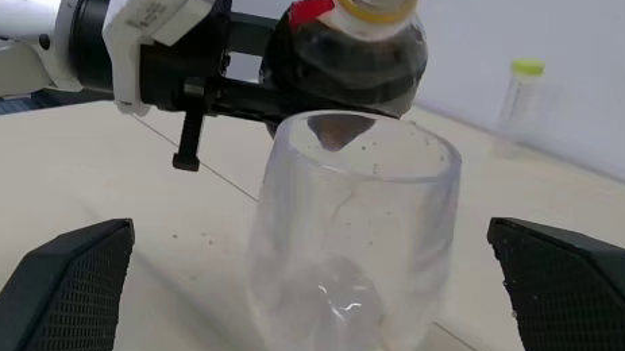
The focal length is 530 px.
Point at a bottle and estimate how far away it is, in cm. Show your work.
Position in the image: (347, 43)
Opposite edges: (297, 0), (423, 31)
Size in pixels = √((423 − 297)² + (31 − 0)²) = 130 px
True size ≈ 5.2 cm
Distance = focal length × true size / size in pixels = 530 × 5.2 / 130 = 21.2 cm
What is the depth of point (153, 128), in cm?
58.8
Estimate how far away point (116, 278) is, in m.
0.092
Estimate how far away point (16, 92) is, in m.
0.257
